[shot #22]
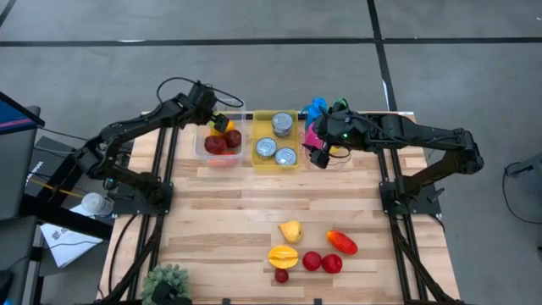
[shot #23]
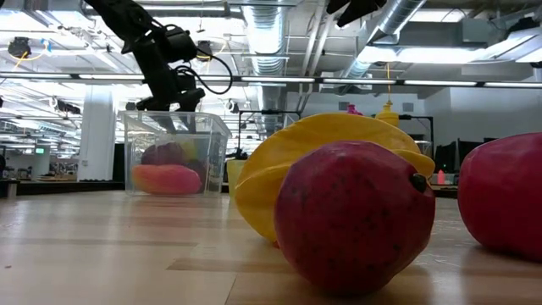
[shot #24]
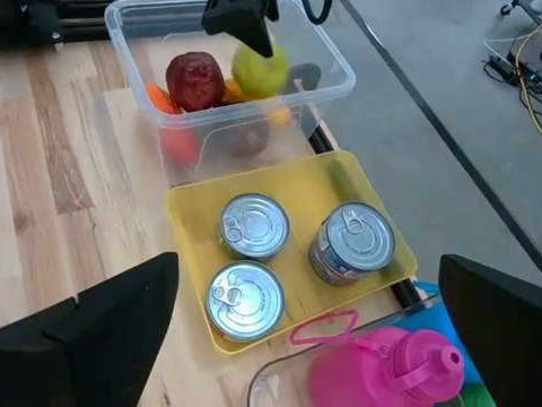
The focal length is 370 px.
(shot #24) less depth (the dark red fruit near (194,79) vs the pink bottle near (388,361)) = The pink bottle
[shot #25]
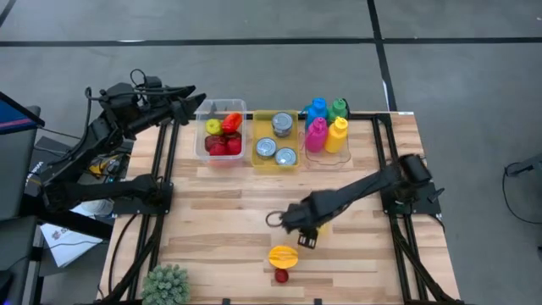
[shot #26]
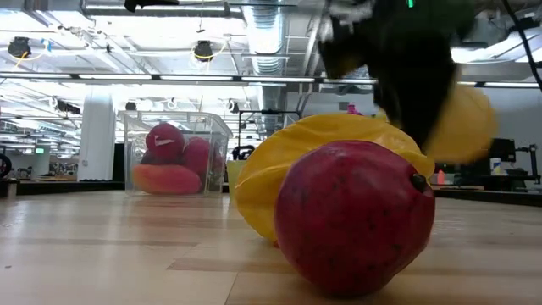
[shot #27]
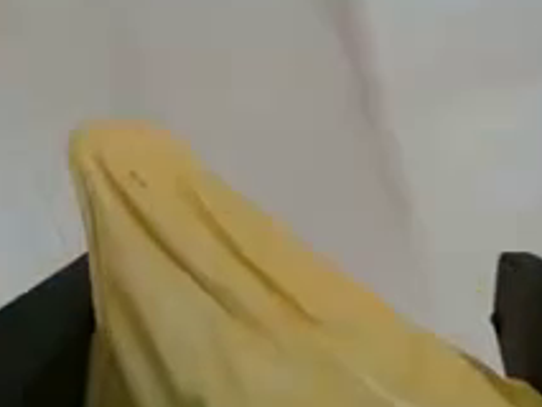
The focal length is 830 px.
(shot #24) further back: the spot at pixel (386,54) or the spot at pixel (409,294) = The spot at pixel (386,54)
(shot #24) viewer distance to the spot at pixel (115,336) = 7.3 centimetres
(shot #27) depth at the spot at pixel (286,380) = 8.2 centimetres
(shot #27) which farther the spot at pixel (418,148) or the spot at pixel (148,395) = The spot at pixel (418,148)
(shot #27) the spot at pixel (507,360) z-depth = 10.2 centimetres
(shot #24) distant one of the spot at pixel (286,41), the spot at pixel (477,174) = The spot at pixel (477,174)
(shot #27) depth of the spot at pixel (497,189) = 17.1 centimetres
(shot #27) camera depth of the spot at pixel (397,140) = 16.5 centimetres
